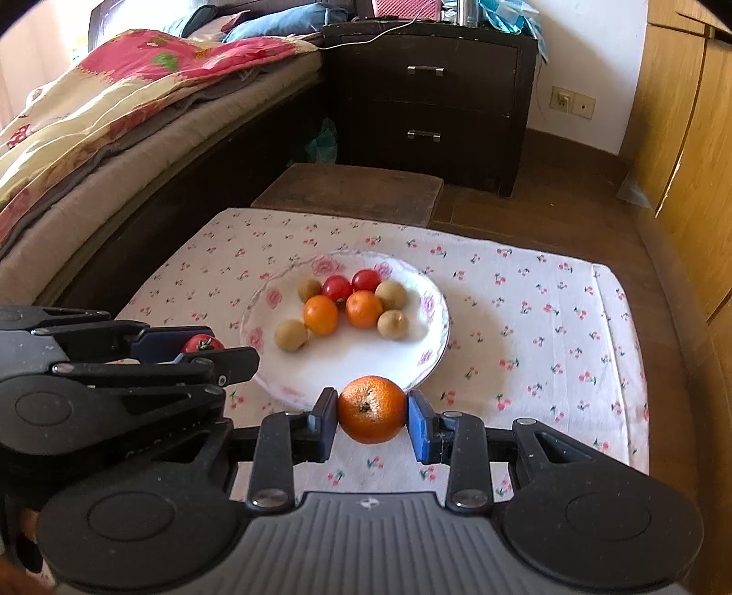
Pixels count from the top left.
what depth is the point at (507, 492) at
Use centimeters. approx. 22 centimeters
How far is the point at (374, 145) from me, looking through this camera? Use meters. approx. 0.92 meters
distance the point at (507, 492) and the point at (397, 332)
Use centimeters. approx. 16 centimeters
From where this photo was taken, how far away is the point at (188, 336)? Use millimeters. approx. 171 millimeters
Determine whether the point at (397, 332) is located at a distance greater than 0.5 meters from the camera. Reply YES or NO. NO
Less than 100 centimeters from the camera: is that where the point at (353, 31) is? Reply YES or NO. YES
